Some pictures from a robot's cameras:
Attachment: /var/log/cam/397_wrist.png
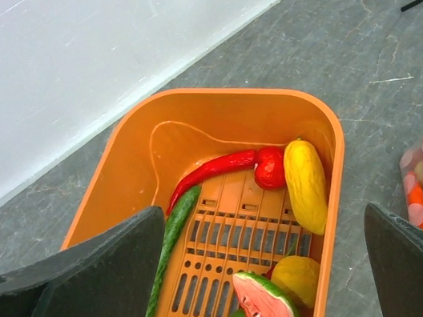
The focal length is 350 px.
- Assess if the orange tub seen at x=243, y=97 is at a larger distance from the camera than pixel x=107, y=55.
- no
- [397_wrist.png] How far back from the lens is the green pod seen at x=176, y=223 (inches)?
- ~19.4in
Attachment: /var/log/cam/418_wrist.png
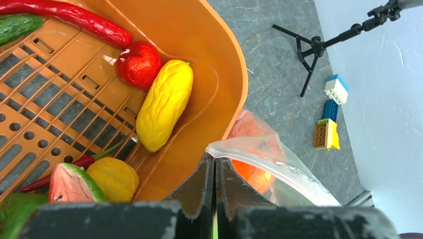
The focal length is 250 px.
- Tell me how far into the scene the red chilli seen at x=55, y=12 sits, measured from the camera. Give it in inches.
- ~11.6in
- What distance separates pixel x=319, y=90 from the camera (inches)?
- ~26.7in
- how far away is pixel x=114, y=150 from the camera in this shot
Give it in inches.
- ~12.8in
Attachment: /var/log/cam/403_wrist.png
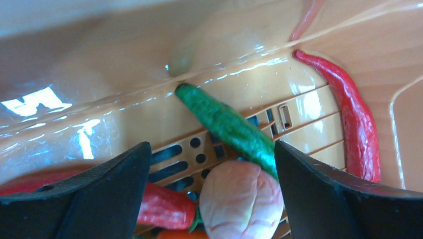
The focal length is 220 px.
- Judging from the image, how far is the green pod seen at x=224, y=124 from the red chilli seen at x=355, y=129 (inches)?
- ~5.3in
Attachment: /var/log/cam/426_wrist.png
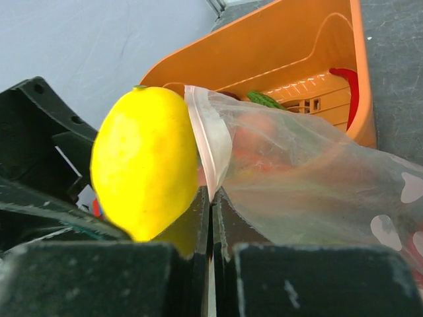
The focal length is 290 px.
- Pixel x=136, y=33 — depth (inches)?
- ~30.0in
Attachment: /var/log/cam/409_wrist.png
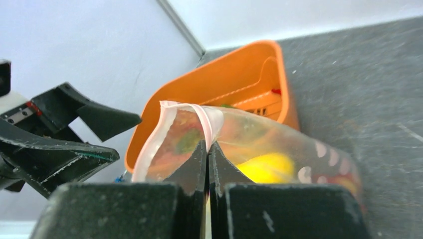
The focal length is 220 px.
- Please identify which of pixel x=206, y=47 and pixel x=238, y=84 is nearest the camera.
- pixel x=238, y=84
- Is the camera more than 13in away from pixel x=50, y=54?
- yes
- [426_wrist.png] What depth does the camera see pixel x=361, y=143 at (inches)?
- ~9.8in
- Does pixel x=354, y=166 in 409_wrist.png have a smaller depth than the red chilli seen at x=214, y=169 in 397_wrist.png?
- yes
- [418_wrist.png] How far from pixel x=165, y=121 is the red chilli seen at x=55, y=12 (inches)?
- ~7.0in
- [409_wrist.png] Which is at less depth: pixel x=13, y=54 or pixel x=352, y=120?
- pixel x=352, y=120
